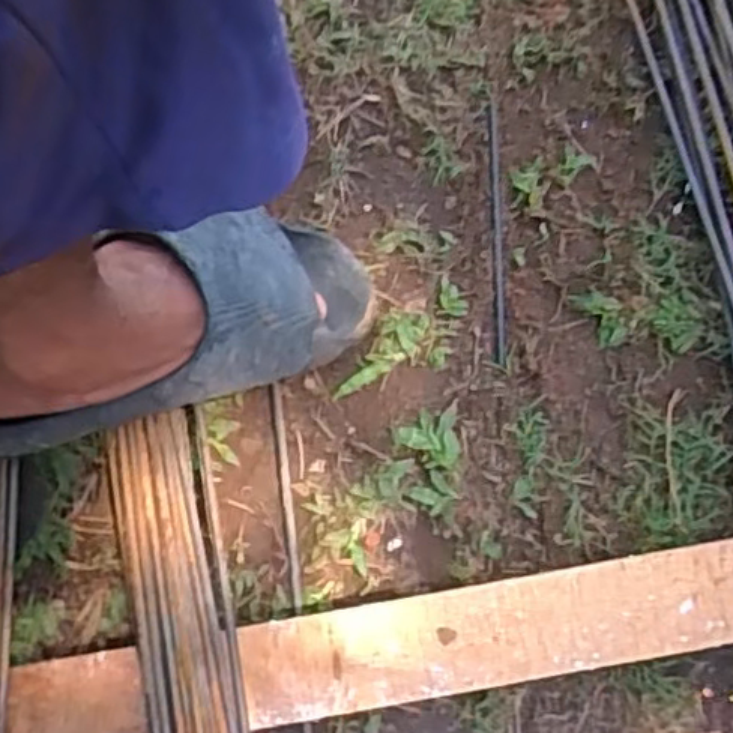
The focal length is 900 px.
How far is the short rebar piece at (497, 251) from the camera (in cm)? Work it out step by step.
Edge pixels: (493, 101), (501, 367)
True size ≈ 17.6 cm
Apparent size = √((501 − 493)² + (367 − 101)²) = 266 px
Distance from the camera = focal length × true size / apparent size = 900 × 17.6 / 266 = 59.5 cm
